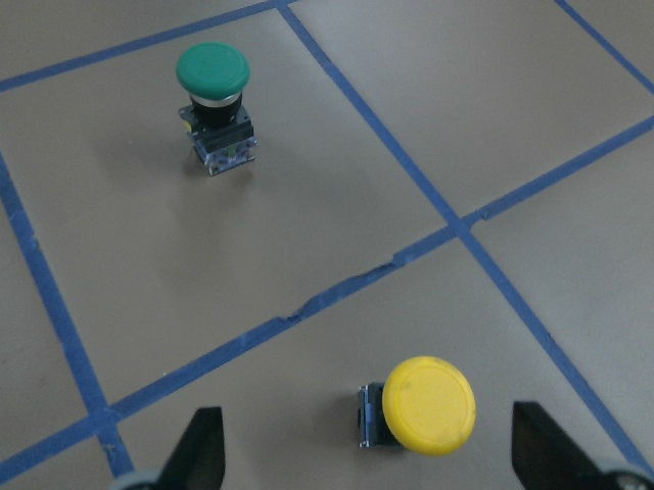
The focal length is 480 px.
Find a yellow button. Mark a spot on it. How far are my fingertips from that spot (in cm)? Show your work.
Where the fingertips would meet: pixel (364, 416), depth ≈ 16.0 cm
Yellow button: pixel (427, 398), depth ≈ 19.0 cm
Ahead = object depth - fingertip depth = 19.0 - 16.0 = 3.0 cm
Right of the fingertips ≈ 2.8 cm
Down from the fingertips ≈ 0.4 cm
Total distance = √(ahead² + right² + down²) = √(3.0² + 2.8² + 0.4²) = 4.1 cm
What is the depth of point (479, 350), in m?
0.283
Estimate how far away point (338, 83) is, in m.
0.357
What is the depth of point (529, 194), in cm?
33.5
